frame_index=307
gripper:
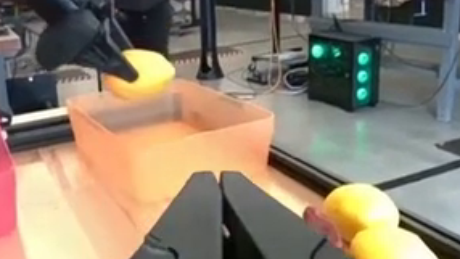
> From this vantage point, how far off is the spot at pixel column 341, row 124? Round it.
3.3 m
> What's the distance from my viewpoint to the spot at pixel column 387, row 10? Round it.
3.8 m
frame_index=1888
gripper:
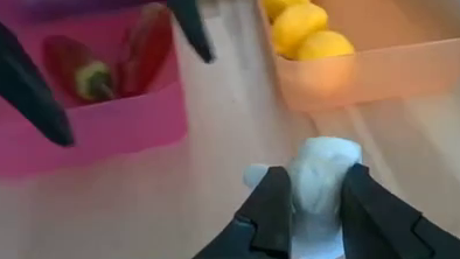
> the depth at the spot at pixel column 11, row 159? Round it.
0.3 m
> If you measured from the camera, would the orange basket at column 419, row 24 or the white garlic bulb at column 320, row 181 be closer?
The white garlic bulb
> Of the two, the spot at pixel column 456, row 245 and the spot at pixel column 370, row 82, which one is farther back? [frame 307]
The spot at pixel column 370, row 82
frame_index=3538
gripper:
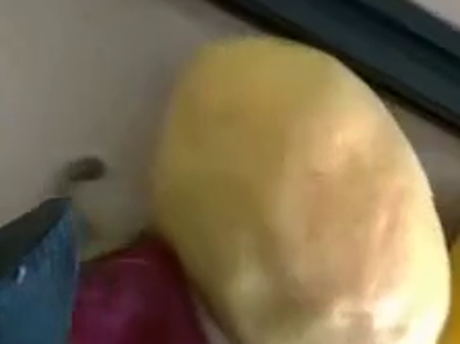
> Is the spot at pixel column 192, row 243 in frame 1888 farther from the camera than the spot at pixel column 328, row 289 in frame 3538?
Yes
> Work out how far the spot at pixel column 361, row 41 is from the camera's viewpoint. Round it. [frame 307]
3.4 m
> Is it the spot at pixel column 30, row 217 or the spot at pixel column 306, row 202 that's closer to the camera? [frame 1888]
The spot at pixel column 306, row 202
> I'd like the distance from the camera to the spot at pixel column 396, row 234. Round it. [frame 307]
0.4 m
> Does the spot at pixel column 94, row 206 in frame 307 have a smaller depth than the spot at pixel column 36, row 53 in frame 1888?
No
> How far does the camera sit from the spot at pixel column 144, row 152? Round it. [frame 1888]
0.3 m
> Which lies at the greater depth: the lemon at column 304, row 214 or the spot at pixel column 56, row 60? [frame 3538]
The spot at pixel column 56, row 60
